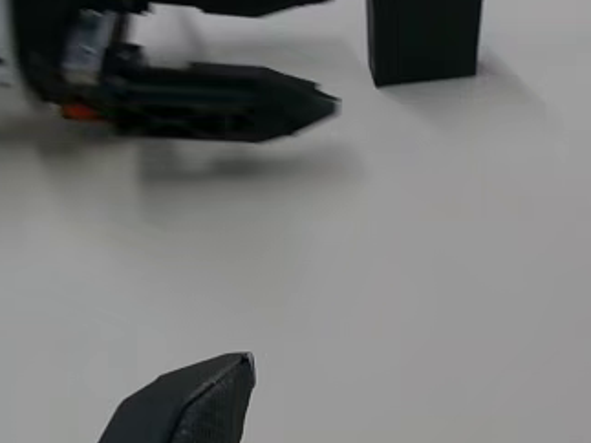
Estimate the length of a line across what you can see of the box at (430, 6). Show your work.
Real size ≈ 4.7 cm
Opposite edges: (366, 8), (481, 5)
Size in pixels = √((481 - 366)² + (8 - 5)²) = 115 px
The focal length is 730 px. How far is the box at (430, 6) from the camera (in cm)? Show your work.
Distance from the camera = focal length · real size / size in pixels = 730 · 4.7 / 115 = 29.8 cm
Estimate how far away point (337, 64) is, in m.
0.324
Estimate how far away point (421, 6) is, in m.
0.286
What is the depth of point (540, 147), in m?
0.288
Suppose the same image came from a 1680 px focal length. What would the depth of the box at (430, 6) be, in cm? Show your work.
Distance from the camera = focal length · real size / size in pixels = 1680 · 4.7 / 115 = 68.7 cm
